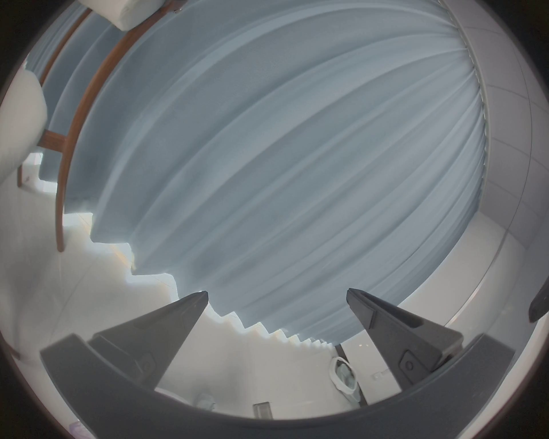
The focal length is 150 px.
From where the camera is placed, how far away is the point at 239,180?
0.364m

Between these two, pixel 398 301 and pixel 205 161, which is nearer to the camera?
pixel 205 161

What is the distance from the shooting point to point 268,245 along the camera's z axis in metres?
0.500

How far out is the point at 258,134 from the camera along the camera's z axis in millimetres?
308

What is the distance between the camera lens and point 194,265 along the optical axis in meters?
0.471

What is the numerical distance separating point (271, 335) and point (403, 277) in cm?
100.0

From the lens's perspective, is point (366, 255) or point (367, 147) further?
point (366, 255)

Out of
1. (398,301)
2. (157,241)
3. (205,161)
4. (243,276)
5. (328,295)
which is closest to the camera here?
(205,161)

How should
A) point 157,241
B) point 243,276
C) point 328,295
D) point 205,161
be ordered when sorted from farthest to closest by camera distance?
point 328,295
point 243,276
point 157,241
point 205,161

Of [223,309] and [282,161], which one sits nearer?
[282,161]

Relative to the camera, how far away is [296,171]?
0.397m

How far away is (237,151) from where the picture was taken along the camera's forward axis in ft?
1.002

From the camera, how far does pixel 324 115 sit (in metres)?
0.318

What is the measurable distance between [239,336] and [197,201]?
74.7cm

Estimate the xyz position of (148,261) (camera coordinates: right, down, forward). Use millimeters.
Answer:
(-437, 144, 408)

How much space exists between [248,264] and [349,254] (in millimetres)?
414

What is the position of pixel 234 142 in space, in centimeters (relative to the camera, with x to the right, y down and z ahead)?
(-8.9, -17.6, 30.7)

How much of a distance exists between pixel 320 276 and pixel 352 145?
1.683 ft

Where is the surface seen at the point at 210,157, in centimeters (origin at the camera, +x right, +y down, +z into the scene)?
(-14.6, -14.4, 30.6)

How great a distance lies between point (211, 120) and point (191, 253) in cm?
42.9

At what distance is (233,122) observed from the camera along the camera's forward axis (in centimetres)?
30.5

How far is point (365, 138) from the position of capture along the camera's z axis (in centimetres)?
36.0

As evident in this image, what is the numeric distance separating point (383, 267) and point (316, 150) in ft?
2.425
